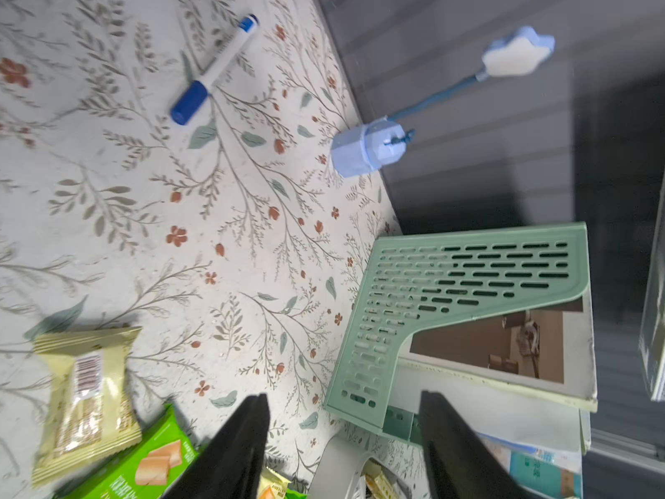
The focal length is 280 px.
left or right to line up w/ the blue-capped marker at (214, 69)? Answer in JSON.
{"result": "left"}

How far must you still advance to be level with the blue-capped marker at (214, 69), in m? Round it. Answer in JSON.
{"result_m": 0.23}

